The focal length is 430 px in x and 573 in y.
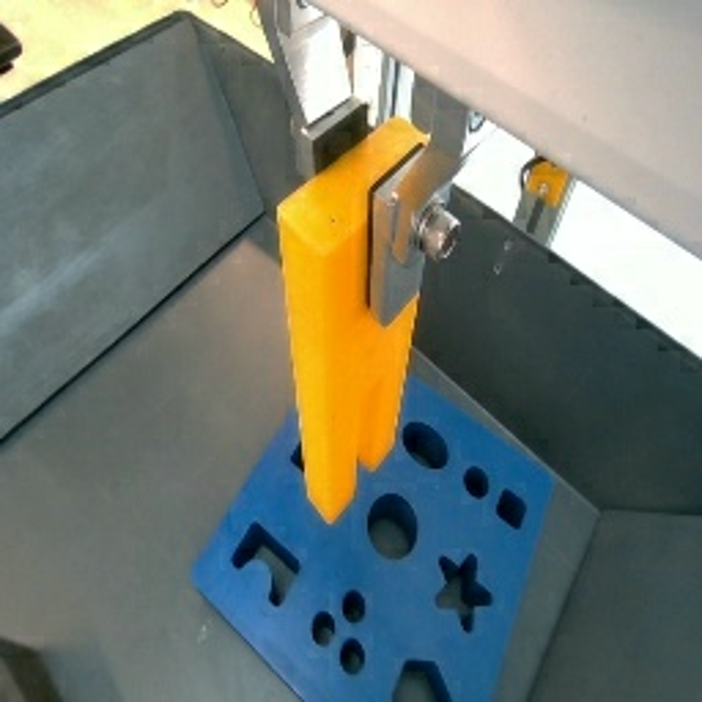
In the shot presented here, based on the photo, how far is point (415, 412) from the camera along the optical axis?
1.342 feet

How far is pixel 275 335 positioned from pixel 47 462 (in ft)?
0.827

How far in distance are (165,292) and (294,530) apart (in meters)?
0.291

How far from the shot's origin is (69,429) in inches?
17.56

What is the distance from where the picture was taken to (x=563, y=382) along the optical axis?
15.74 inches

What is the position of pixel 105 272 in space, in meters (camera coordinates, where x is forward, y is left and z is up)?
(0.483, 0.270, 0.067)

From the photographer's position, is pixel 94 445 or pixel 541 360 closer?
pixel 541 360

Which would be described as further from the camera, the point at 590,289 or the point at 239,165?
the point at 239,165

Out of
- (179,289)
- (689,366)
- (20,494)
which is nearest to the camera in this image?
(689,366)

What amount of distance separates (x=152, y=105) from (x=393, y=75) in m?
0.285

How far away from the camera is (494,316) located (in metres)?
0.425

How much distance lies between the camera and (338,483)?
222 mm

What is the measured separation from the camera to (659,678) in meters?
0.301

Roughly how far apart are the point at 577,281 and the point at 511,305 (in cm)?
6.2

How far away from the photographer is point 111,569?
0.387 m

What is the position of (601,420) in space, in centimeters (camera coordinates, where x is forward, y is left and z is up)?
(38.8, -23.6, -4.8)

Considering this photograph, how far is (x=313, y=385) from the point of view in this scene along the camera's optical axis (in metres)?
0.168

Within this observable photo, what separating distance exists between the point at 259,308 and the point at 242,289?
0.105ft

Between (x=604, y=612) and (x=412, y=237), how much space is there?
359 mm

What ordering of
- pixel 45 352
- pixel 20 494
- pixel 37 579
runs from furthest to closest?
1. pixel 45 352
2. pixel 20 494
3. pixel 37 579

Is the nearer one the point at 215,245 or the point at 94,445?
the point at 94,445

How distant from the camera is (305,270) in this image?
0.428 feet

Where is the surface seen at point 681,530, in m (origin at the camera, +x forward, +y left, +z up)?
(0.357, -0.285, -0.114)
